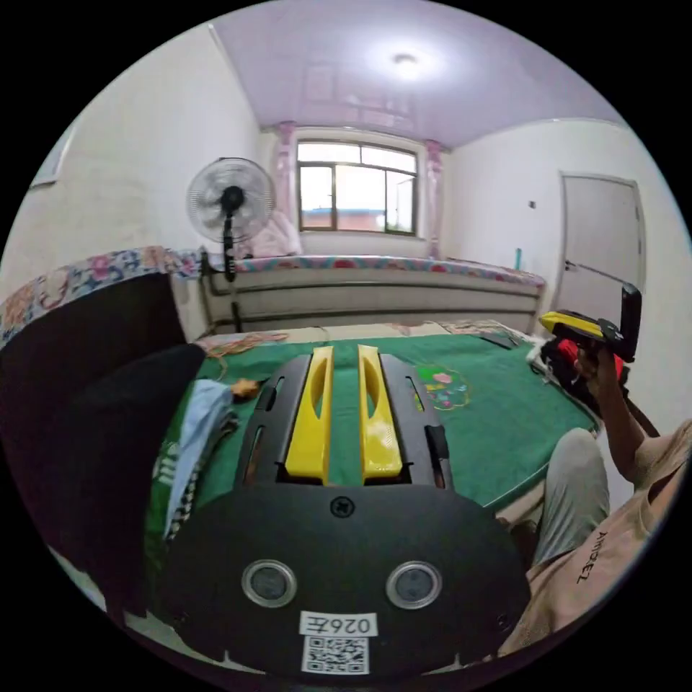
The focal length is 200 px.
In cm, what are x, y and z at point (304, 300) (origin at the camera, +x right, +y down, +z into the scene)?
(-32.9, -38.3, 147.7)

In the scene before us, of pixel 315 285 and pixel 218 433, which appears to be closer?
pixel 218 433

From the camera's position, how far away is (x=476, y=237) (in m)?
2.647

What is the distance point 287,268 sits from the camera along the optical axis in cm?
131.1

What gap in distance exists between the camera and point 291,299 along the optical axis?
1455 millimetres

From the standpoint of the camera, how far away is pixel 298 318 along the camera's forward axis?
153.0 cm

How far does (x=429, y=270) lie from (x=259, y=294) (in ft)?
4.394

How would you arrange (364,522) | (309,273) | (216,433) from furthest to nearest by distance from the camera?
(309,273), (216,433), (364,522)

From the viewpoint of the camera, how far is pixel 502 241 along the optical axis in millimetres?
2191

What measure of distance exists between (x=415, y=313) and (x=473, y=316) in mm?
684

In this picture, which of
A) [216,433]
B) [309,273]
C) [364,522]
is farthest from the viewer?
[309,273]

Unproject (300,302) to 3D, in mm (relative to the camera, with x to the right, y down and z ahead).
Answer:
(-361, -373, 1476)

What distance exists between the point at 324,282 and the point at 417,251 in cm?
291.7

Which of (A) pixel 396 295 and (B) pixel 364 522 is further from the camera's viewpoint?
(A) pixel 396 295

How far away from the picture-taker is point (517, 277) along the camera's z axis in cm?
167.0

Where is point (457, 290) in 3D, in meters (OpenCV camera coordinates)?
(0.982, -0.550, 1.632)

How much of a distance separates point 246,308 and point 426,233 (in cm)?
356.5

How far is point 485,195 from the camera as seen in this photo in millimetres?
2210

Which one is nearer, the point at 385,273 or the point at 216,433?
the point at 216,433

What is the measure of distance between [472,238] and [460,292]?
2066 millimetres

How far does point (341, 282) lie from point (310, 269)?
246 millimetres

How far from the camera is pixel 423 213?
10.435ft

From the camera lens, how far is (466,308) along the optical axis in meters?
1.742
